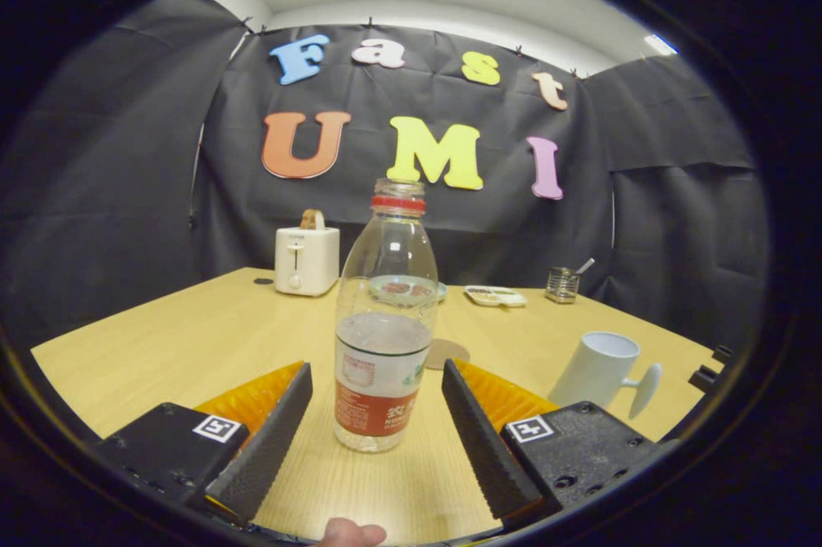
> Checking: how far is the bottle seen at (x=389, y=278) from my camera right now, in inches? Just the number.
5.6
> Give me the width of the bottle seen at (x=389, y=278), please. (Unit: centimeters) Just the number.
5.8
